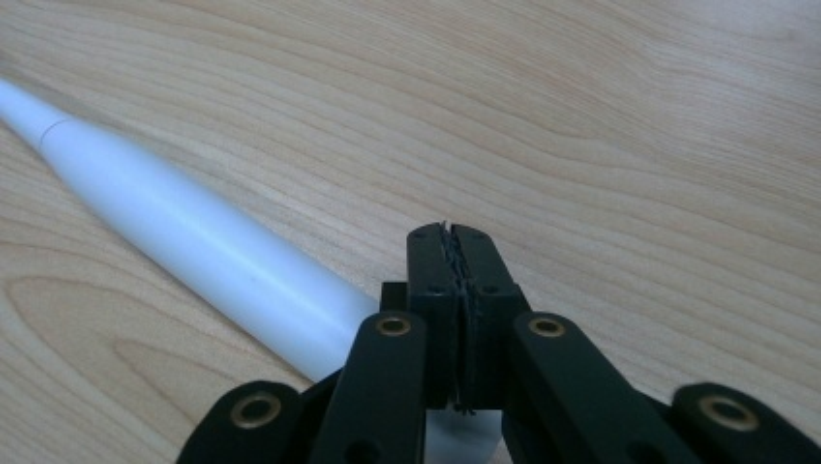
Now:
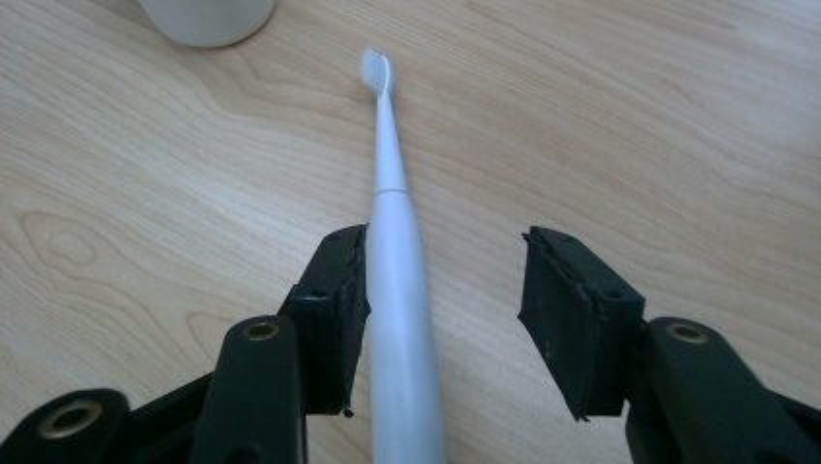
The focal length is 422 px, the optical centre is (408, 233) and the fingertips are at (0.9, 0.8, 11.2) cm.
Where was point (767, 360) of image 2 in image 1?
[704, 254]
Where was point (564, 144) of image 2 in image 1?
[459, 26]
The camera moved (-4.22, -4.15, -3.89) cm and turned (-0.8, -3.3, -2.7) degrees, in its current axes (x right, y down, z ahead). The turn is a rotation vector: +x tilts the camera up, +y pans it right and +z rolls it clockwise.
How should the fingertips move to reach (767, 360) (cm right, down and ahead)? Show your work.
Same point in image 1: (704, 254)
Lens distortion: small
Corrected for the turn = (704, 254) rotated by (0.8, 3.3, 2.7) degrees = (740, 264)
Disparity in y = 264 - 360 = -96 px
Pixels from centre = 264 - 233 = 31 px
Depth = (focal length * move down - pixels from centre * move ahead) / disparity = (422 * (-4.15) - 31 * (-3.89)) / (-96) = (-1751.3 - (-120.59)) / (-96) = -1630.71 / (-96) = 17.0 cm
Right of the camera ≈ 14.6 cm
Down from the camera ≈ 5.2 cm
Offset = (right, down, depth) - fingertips = (14.6, 5.2, 17.0) - (0.9, 0.8, 11.2) = (13.7, 4.4, 5.8) cm
Between the fingers? no
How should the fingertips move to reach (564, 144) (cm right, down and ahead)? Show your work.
Same point in image 1: (459, 26)
Lens distortion: small
Corrected for the turn = (459, 26) rotated by (0.8, 3.3, 2.7) degrees = (494, 20)
Disparity in y = 20 - 144 = -124 px
Pixels from centre = 20 - 233 = -213 px
Depth = (focal length * move down - pixels from centre * move ahead) / disparity = (422 * (-4.15) - (-213) * (-3.89)) / (-124) = (-1751.3 - 828.57) / (-124) = -2579.87 / (-124) = 20.8 cm
Right of the camera = (x - centre x) * depth / focal length = (564 - 408) * 20.8 / 422 = 7.7 cm
Down from the camera = (y - centre y) * depth / focal length = (144 - 233) * 20.8 / 422 = -4.4 cm
Offset = (right, down, depth) - fingertips = (7.7, -4.4, 20.8) - (0.9, 0.8, 11.2) = (6.8, -5.2, 9.6) cm
Between the fingers? no
